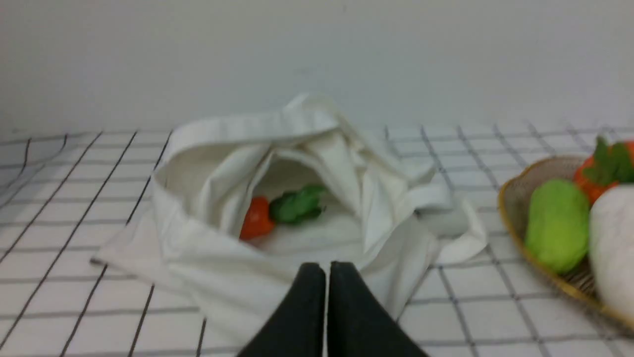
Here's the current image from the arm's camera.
Estimate depth: the small carrot at (257,217). In cm, please.
It's roughly 39.9 cm from the lens.

Estimate depth: the point at (91,136). In cm, please.
It's roughly 58.5 cm from the lens.

Estimate depth: the point at (385,214). In cm, please.
It's roughly 36.7 cm from the lens.

Estimate depth: the point at (243,233). In cm, please.
It's roughly 39.9 cm from the lens.

